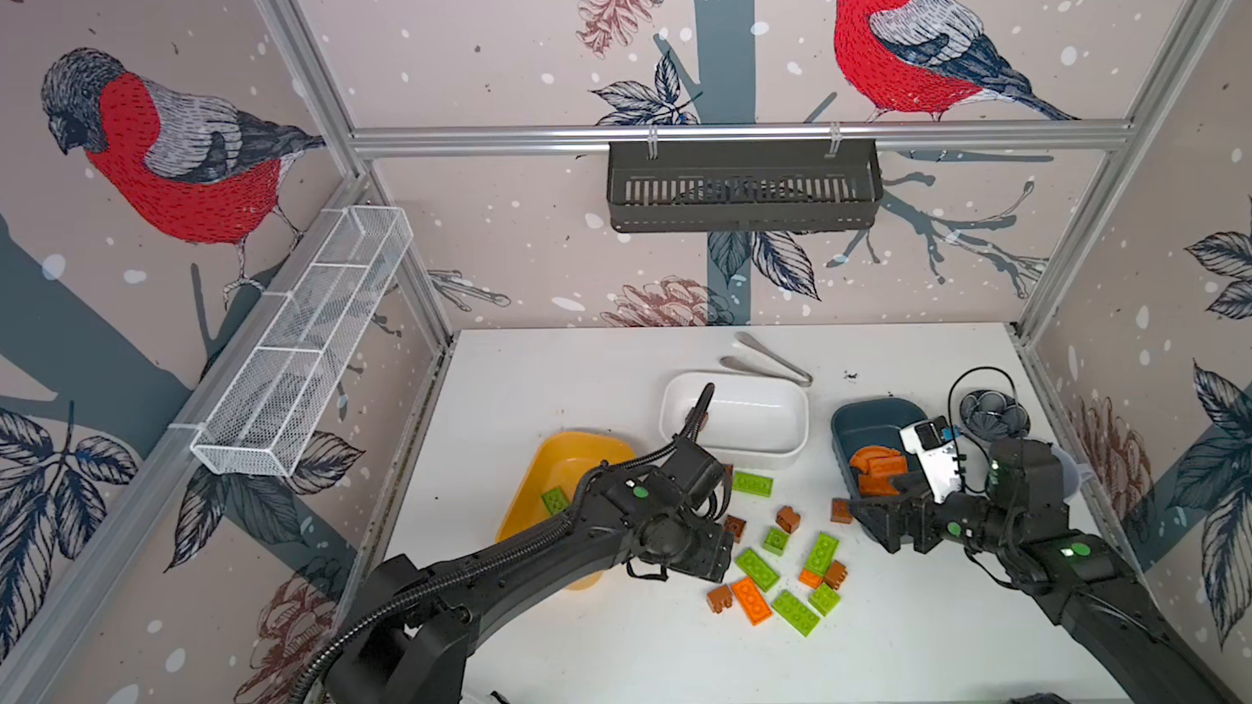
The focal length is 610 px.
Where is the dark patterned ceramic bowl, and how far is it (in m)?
(988, 410), 1.072 m
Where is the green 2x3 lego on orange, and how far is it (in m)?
(820, 556), 0.917 m
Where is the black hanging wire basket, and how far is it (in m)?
(741, 190), 1.087 m
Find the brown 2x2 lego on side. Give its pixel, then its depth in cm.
(786, 518), 94.9 cm
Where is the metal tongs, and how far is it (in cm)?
(761, 358), 121.2 cm
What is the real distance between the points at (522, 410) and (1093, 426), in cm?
101.7
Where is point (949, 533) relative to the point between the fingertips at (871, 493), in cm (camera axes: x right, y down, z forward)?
6.0, 2.7, -10.3
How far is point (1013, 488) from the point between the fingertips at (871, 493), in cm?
19.8
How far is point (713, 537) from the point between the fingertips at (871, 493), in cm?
21.3
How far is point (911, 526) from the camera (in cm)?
69.9
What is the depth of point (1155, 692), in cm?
47.7
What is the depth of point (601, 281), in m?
1.219
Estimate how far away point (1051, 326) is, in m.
1.234
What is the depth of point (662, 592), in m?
0.901
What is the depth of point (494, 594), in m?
0.468
